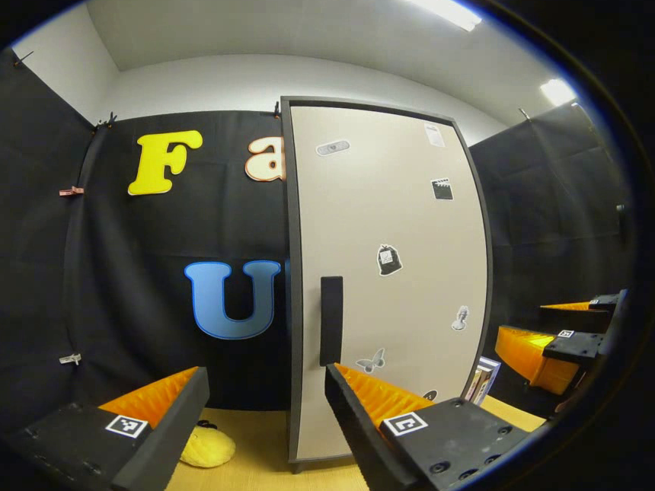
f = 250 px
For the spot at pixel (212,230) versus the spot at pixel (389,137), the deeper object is the spot at pixel (212,230).
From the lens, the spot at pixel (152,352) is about 0.58m away.
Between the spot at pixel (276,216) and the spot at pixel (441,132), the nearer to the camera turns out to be the spot at pixel (441,132).
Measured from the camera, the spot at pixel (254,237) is 0.75m away.
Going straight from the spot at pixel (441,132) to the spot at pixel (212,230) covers 0.70m.
